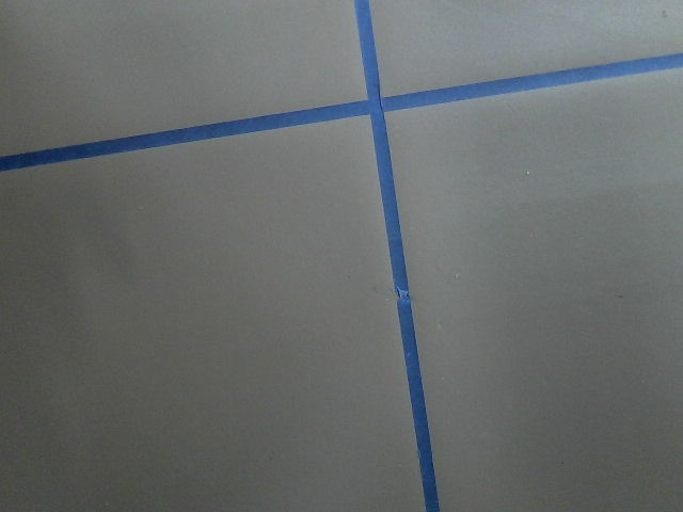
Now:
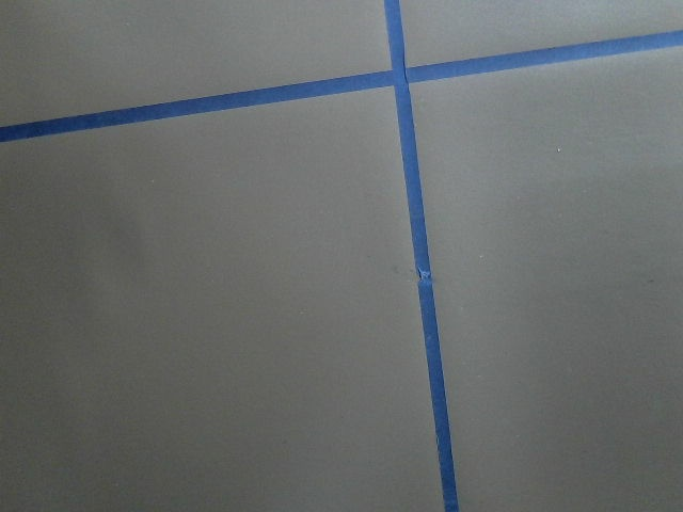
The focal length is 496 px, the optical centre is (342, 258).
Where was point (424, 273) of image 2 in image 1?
[402, 292]
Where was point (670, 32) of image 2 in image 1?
[630, 61]
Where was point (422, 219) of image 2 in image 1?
[399, 240]
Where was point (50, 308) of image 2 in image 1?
[42, 331]
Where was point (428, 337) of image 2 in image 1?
[408, 354]
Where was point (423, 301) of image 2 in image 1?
[402, 319]
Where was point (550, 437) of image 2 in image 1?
[528, 450]
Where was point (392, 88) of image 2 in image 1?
[368, 116]
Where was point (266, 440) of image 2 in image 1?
[252, 456]
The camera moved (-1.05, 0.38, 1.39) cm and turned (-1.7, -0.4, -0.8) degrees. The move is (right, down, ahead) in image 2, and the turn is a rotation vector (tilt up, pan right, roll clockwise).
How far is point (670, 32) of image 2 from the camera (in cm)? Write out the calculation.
Same point in image 1: (630, 61)
Lens distortion: small
Corrected for the turn = (630, 61) rotated by (1.7, 0.4, 0.8) degrees = (641, 47)
Disparity in x = 641 - 670 = -29 px
Pixels from centre = 641 - 342 = 299 px
Depth = (focal length × move right - pixels from centre × move ahead) / disparity = (496 × (-1.05) - 299 × 1.39) / (-29) = (-520.8 - 415.61) / (-29) = -936.41 / (-29) = 32.3 cm
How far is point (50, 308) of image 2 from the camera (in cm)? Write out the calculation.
Same point in image 1: (42, 331)
Lens distortion: small
Corrected for the turn = (42, 331) rotated by (1.7, 0.4, 0.8) degrees = (47, 312)
Disparity in y = 312 - 308 = 4 px, too small to triangulate
Depth by eye ≈ 34.4 cm
